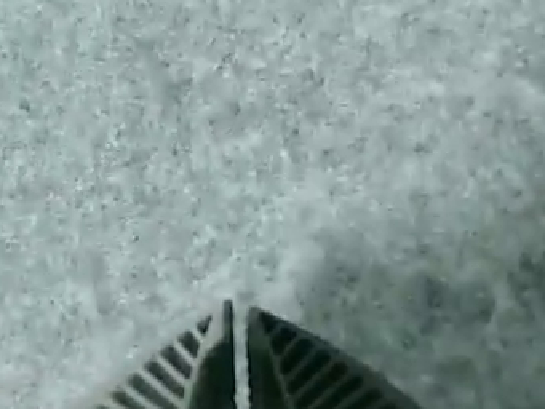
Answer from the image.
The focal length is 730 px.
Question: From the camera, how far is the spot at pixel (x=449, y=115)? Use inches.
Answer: 6.3 in.

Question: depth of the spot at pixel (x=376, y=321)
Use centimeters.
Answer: 15.7 cm.

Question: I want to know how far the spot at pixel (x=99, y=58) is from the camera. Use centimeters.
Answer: 19.2 cm.

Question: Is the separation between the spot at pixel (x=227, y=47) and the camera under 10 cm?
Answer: No.

